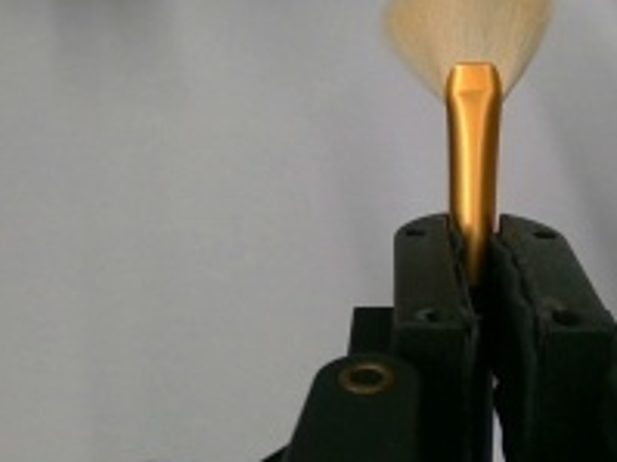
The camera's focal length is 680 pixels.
Which is the more distant of the fan brush at column 469, row 51 and the point at column 54, row 367?
The point at column 54, row 367

Give an estimate of the distance between the fan brush at column 469, row 51 and the point at column 54, row 367.
About 15.7 cm

Please tell me the depth of the point at column 7, row 162 as seen from the camera.
About 24.1 cm

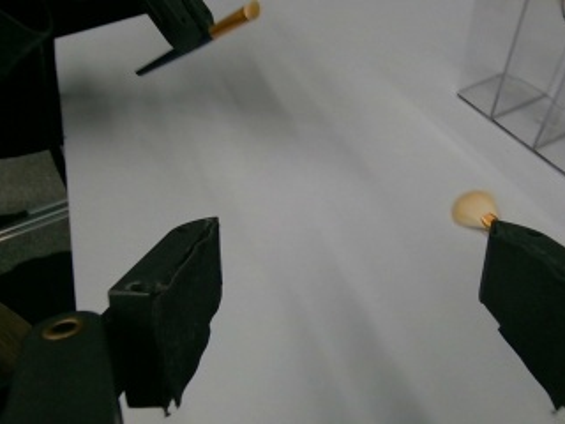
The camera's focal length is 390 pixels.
Which is the more distant of the point at column 163, row 325 and the point at column 527, row 202?
The point at column 527, row 202

Give an estimate of the distance between the point at column 555, row 106 and the point at column 320, row 405.
About 22.2 cm

Please tell me the depth of the point at column 375, row 366 as seen from the camera.
About 18.6 cm

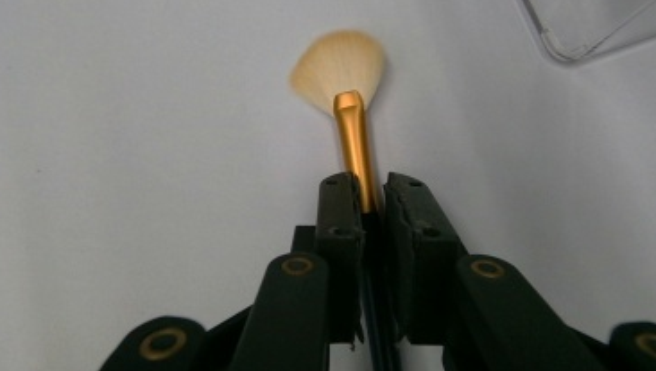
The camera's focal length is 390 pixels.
Which is the more distant of the fan brush at column 341, row 72 and the point at column 255, row 352?
The fan brush at column 341, row 72

Give an estimate of the distance between the point at column 31, row 124 and the fan brush at column 341, row 72.
About 9.6 cm

Please tell me the depth of the point at column 31, row 124 as seen from the camera.
About 11.8 cm

